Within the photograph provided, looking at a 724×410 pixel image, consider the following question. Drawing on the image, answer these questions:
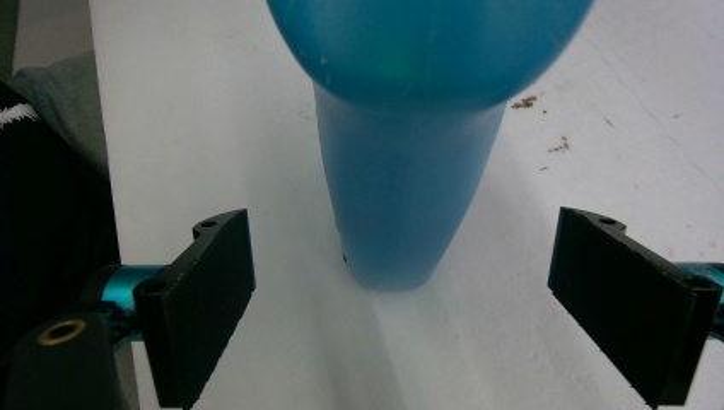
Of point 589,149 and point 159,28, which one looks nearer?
point 589,149

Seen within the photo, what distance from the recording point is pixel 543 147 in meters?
0.209

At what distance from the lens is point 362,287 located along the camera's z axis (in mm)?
185

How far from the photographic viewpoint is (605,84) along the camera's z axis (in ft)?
0.734

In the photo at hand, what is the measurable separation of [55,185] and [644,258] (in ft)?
1.317

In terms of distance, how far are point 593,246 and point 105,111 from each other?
10.74 inches

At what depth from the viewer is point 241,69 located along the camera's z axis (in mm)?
242

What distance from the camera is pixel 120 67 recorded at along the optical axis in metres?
0.248

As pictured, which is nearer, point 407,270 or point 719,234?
point 407,270

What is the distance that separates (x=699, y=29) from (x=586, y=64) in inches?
3.11

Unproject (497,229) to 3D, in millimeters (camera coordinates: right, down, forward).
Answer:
(71, 13, 193)

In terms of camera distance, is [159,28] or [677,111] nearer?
[677,111]

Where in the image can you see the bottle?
(408, 171)

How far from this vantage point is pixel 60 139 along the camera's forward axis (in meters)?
0.350

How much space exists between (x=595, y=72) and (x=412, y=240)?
0.659 feet

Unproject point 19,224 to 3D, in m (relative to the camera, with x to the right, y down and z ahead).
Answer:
(-0.266, 0.016, 0.286)

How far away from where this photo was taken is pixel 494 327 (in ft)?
0.573

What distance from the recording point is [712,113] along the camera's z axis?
213 mm
